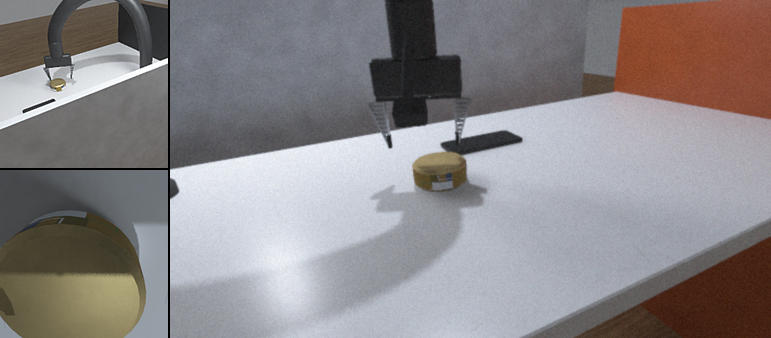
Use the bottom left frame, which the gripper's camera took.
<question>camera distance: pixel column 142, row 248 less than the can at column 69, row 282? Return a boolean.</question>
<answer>false</answer>
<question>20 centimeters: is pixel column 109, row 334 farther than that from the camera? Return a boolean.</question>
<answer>false</answer>
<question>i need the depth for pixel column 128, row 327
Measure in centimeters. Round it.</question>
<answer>11</answer>
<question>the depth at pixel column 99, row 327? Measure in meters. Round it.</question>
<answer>0.11</answer>
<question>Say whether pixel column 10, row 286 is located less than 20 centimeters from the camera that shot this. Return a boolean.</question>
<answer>true</answer>
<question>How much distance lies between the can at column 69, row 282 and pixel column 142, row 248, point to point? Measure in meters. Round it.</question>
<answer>0.05</answer>
